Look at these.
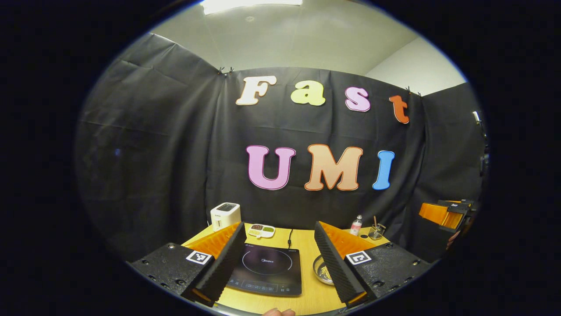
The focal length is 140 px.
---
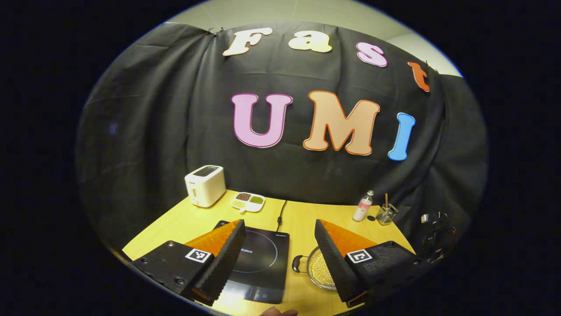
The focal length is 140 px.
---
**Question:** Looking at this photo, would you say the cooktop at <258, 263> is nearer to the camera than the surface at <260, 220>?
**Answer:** Yes.

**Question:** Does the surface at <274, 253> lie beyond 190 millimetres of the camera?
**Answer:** Yes.

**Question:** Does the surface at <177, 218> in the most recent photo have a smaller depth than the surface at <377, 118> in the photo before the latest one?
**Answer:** Yes.

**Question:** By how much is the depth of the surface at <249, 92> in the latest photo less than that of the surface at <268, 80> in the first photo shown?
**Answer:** 297 millimetres.

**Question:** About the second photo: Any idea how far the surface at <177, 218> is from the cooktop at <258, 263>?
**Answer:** ~411 millimetres.

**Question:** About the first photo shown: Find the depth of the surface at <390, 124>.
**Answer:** ~762 millimetres.

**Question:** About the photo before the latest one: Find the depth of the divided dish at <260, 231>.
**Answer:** ~760 millimetres.

